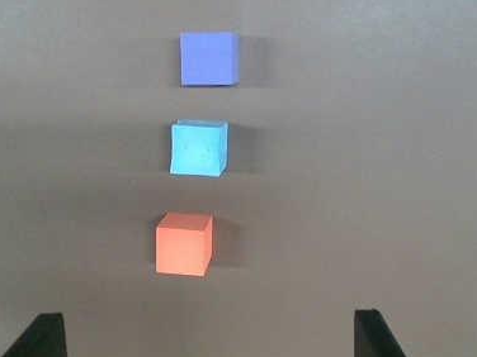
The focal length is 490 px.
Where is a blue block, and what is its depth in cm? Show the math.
Position in the image: (198, 139)
Opposite edges: (173, 147), (228, 149)
Size in the image = sqrt((228 - 173)^2 + (149 - 147)^2) = 55 px
Actual size ≈ 6.8 cm
Depth = focal length * actual size / size in the image = 490 * 6.8 / 55 = 60.6 cm
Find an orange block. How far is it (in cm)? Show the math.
Position in the image: (182, 233)
Opposite edges: (182, 273), (185, 214)
Size in the image = sqrt((185 - 182)^2 + (273 - 214)^2) = 59 px
Actual size ≈ 7.7 cm
Depth = focal length * actual size / size in the image = 490 * 7.7 / 59 = 63.9 cm
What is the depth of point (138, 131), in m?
0.66
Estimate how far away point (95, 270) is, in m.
0.70
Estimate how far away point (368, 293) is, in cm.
65.7
